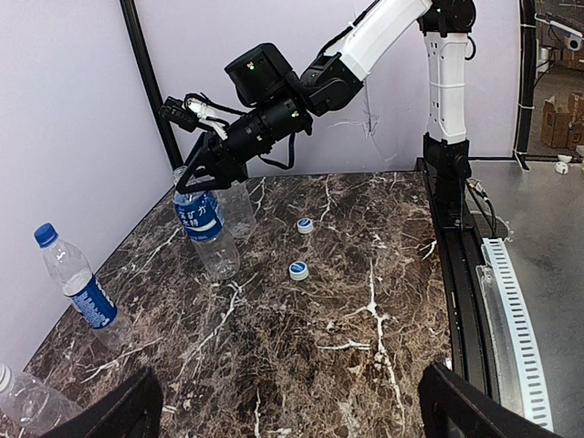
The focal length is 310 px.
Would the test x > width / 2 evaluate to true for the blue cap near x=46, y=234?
no
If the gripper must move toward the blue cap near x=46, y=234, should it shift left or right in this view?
left
